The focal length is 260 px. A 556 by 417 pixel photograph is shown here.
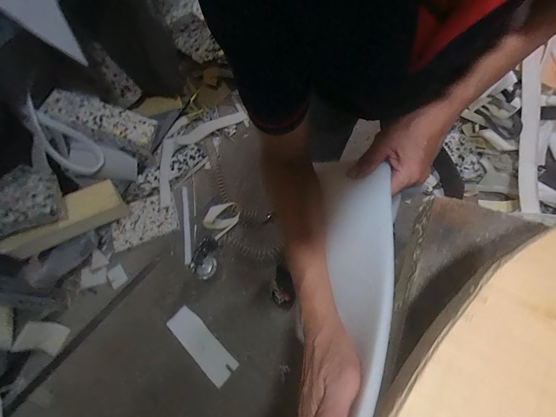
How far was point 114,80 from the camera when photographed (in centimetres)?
134.5

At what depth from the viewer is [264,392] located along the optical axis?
0.935 meters

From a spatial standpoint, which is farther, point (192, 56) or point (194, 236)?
point (192, 56)

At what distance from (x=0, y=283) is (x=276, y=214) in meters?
1.059

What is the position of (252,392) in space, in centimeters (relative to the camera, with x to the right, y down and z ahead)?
(-9.1, 65.4, 94.1)

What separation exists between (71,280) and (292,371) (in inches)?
39.88

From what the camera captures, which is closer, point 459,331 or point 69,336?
point 459,331

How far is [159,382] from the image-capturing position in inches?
37.95

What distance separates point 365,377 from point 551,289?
182mm

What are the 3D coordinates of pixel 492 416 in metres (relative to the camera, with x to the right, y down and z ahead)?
(0.162, 0.157, 0.199)

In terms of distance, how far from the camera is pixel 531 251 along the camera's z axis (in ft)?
0.812

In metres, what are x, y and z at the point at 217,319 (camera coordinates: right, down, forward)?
(-0.242, 0.446, 1.057)

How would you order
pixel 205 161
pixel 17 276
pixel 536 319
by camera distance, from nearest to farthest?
pixel 536 319, pixel 17 276, pixel 205 161

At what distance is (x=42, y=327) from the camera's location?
1.052 m

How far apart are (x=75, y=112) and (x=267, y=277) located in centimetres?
112.3

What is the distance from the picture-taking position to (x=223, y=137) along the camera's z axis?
4.977 feet

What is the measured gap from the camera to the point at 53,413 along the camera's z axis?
0.969 metres

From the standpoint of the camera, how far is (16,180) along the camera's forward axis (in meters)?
1.027

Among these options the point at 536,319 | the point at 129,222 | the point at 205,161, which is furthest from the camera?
the point at 205,161

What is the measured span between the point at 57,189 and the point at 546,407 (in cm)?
140.9

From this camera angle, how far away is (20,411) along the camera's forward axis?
0.958 meters

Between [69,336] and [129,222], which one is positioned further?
[129,222]

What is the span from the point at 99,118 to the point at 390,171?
1.355 m
